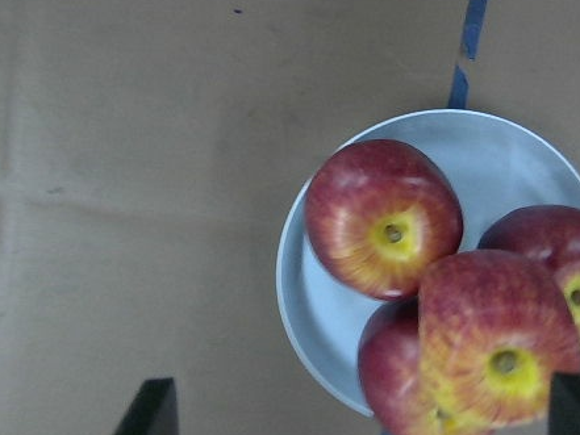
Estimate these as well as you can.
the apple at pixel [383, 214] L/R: right
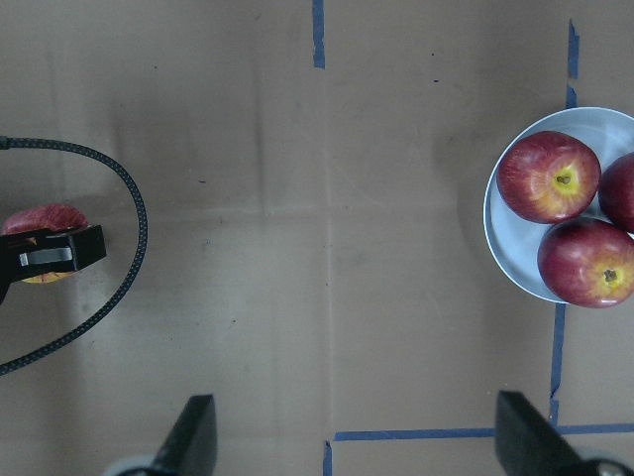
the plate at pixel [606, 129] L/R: right
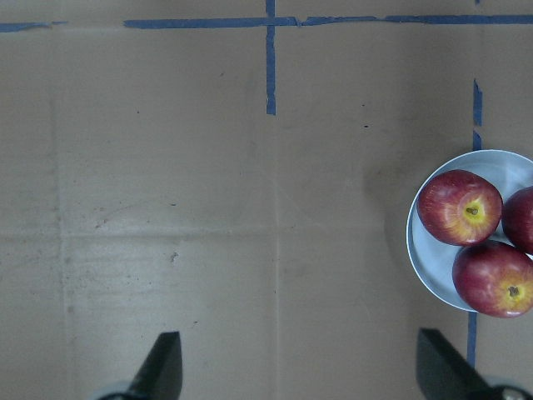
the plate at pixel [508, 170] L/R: right
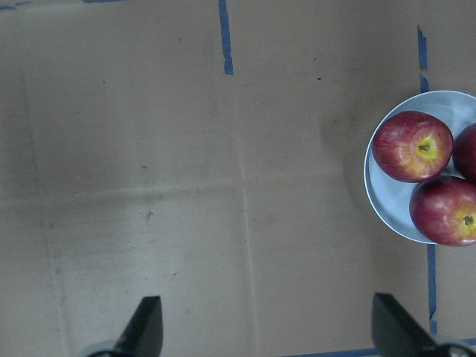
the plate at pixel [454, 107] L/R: right
